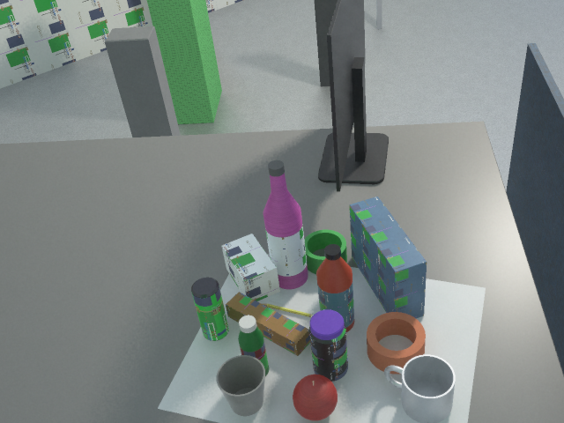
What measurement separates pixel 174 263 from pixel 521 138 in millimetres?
989

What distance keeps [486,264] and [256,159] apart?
2.249ft

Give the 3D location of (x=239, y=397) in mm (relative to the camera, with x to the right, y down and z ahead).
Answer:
(-72, 315, 1142)

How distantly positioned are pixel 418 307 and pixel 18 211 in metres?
1.047

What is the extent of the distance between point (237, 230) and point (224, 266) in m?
0.121

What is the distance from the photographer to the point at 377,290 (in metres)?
1.361

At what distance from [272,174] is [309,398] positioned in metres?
0.413

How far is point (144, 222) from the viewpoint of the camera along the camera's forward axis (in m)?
1.649

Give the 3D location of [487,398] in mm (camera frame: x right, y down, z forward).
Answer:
(365, 333, 1172)

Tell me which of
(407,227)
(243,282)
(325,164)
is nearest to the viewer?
(243,282)

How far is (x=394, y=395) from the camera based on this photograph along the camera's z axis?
119.8cm

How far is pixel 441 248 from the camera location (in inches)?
58.02

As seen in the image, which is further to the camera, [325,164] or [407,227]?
[325,164]

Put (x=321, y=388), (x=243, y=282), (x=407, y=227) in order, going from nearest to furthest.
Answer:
(x=321, y=388), (x=243, y=282), (x=407, y=227)

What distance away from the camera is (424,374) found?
1.197m

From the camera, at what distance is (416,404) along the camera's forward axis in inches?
44.16

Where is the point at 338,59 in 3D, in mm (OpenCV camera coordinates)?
(115, -307, 1347)

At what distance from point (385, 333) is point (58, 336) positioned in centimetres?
66.7

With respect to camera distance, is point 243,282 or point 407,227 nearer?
point 243,282

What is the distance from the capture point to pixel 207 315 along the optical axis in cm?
128.7

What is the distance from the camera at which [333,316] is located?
46.42 inches

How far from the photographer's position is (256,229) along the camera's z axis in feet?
5.203

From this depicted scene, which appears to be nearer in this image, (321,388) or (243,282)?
(321,388)
